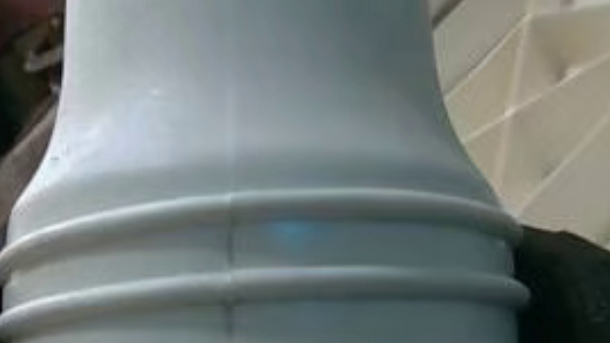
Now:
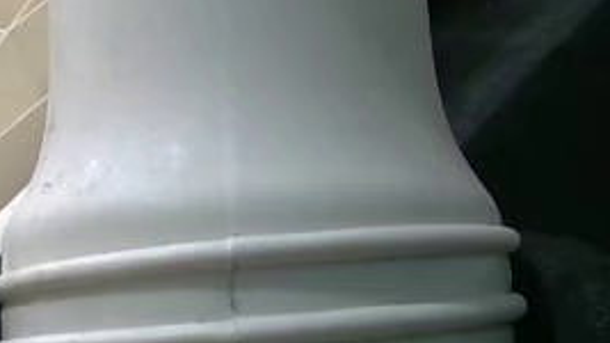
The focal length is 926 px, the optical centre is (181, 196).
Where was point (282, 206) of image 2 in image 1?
moved
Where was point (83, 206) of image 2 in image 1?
moved
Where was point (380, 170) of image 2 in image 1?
moved
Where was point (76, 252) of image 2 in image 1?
moved
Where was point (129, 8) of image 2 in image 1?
moved
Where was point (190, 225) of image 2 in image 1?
moved
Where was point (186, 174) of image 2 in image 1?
moved
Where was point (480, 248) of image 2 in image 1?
on the gripper
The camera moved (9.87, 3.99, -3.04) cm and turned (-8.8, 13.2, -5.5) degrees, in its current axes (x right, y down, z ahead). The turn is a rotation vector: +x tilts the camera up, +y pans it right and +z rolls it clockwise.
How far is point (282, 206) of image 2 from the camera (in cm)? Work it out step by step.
In image 1: it moved, so can't triangulate
Depth ≈ 7.0 cm
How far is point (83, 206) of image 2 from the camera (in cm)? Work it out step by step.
In image 1: it moved, so can't triangulate
Depth ≈ 7.6 cm
